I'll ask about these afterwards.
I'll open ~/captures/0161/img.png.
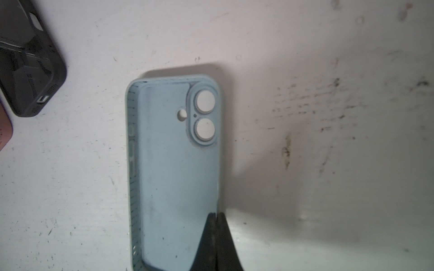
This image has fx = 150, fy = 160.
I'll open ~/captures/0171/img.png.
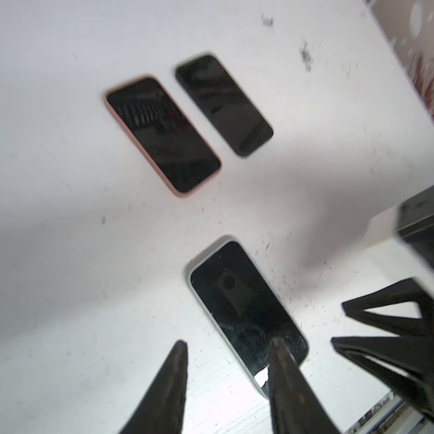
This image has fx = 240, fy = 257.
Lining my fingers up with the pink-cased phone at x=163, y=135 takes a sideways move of 2.9 inches to the left.
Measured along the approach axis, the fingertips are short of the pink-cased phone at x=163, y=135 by 9.4 inches.
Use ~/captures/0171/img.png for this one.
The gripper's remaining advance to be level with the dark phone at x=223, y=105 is 12.0 inches.
